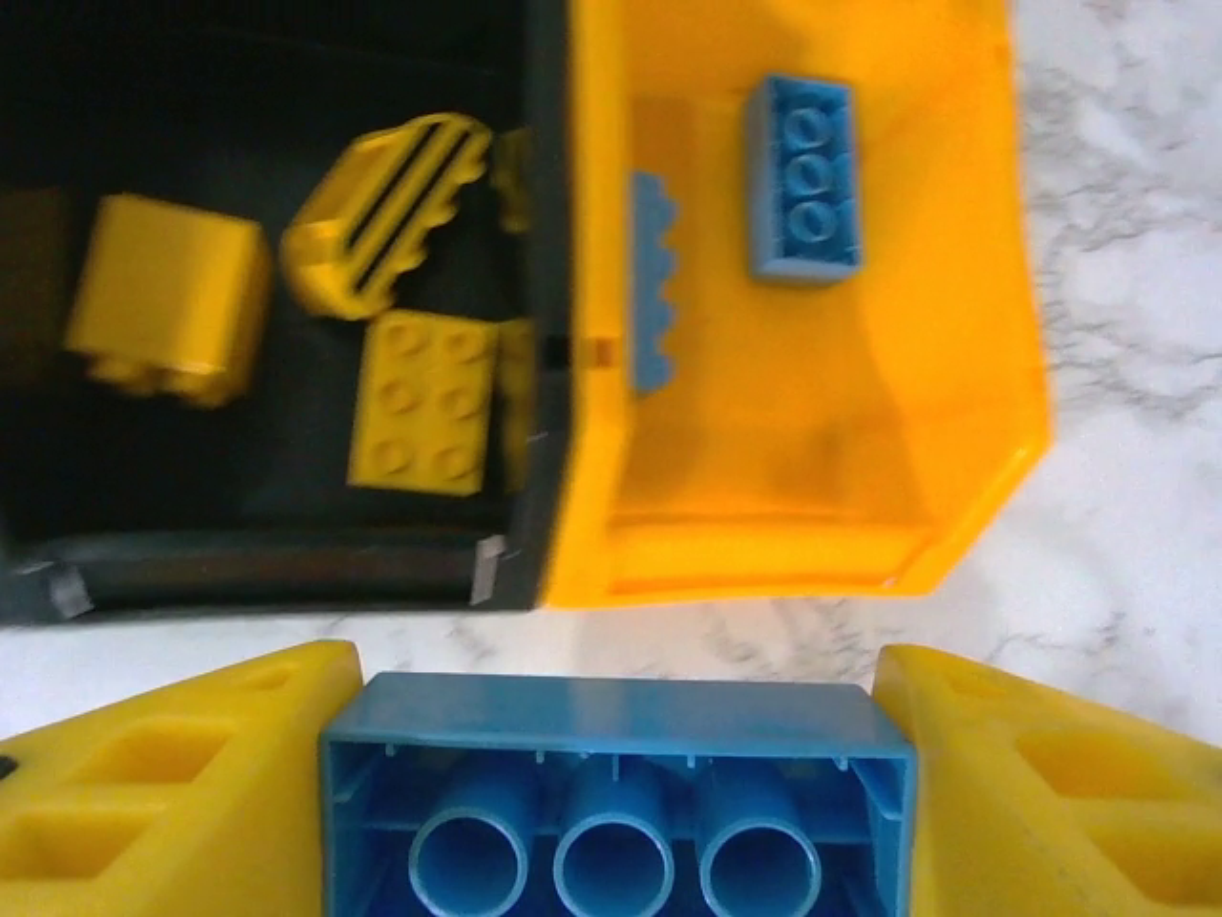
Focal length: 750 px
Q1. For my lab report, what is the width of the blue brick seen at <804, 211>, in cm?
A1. Approximately 3.4 cm.

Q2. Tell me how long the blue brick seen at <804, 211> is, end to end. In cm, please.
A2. Roughly 6.6 cm at its longest.

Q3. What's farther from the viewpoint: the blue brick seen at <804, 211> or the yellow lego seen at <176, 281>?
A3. The blue brick is farther.

